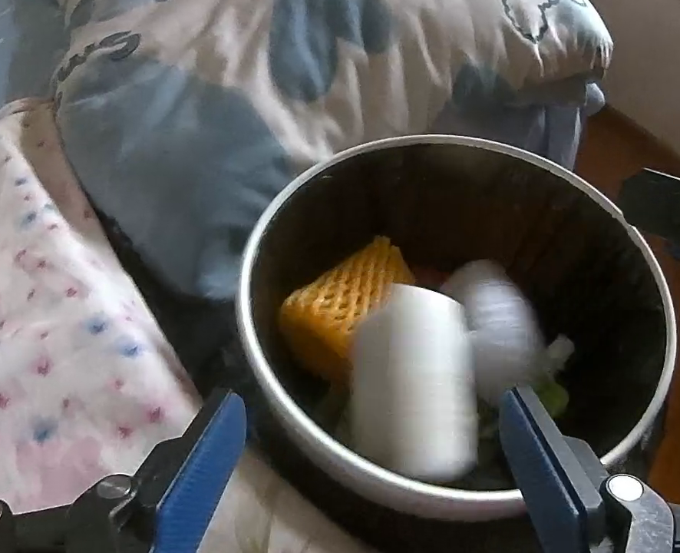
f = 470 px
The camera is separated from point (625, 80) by 1.24 m.
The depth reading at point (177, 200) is 0.29 m.
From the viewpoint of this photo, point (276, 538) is 0.14 m away.
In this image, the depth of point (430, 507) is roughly 0.15 m.
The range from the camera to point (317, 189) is 0.25 m.
